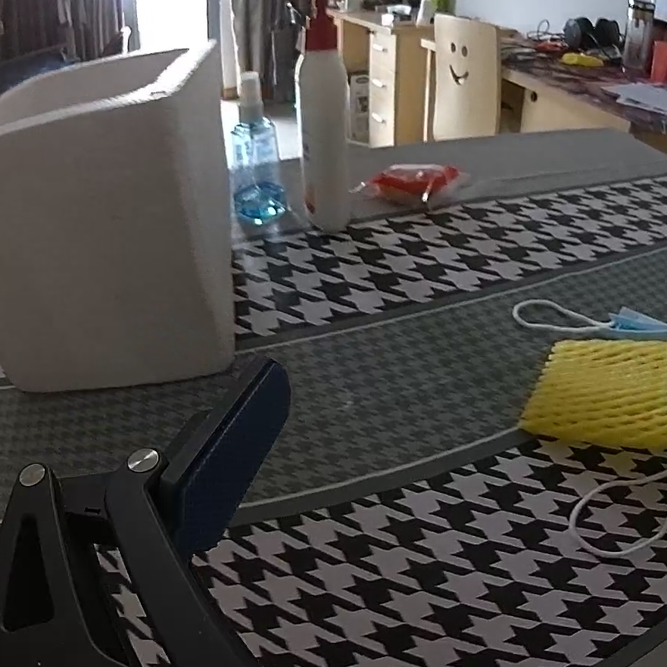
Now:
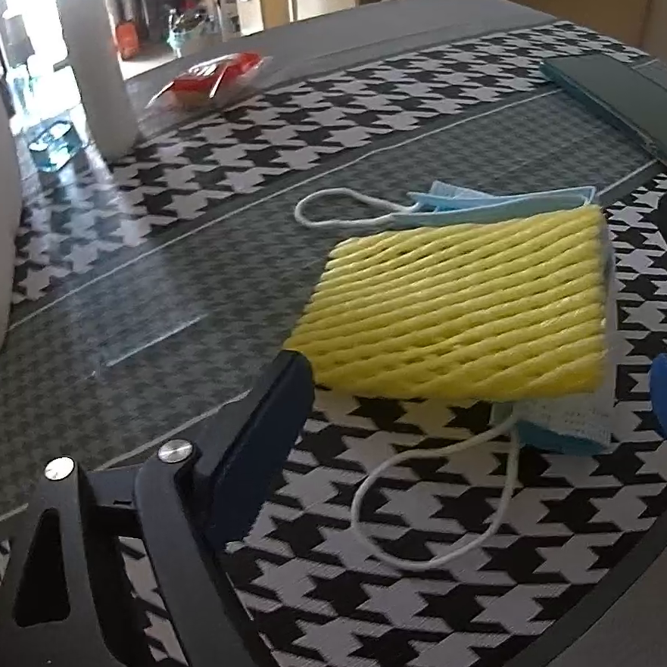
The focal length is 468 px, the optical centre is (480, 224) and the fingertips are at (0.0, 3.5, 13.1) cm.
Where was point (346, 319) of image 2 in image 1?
[571, 395]
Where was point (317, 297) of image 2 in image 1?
[545, 378]
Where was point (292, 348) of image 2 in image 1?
[529, 410]
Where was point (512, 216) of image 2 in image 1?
out of view
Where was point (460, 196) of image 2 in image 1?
[642, 320]
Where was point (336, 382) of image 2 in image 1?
[563, 435]
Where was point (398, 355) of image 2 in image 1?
[615, 419]
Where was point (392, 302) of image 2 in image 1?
[607, 387]
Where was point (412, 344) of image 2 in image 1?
[625, 413]
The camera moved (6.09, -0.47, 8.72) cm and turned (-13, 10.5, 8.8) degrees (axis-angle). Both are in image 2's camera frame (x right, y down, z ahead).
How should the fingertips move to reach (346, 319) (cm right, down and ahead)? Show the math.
In image 1: (571, 395)
Lens distortion: too large to triangulate
Depth ~ 15.7 cm
Right of the camera ~ -4.7 cm
Down from the camera ~ 3.3 cm
Offset = (right, down, depth) - fingertips = (-4.7, 3.3, 15.7) - (0.0, 3.5, 13.1) = (-4.7, -0.2, 2.6) cm
Between the fingers? no
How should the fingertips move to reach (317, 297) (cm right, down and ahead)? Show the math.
In image 1: (545, 378)
Lens distortion: too large to triangulate
Depth ~ 17.3 cm
Right of the camera ~ -6.3 cm
Down from the camera ~ 2.8 cm
Offset = (right, down, depth) - fingertips = (-6.3, 2.8, 17.3) - (0.0, 3.5, 13.1) = (-6.3, -0.7, 4.2) cm
Between the fingers? no
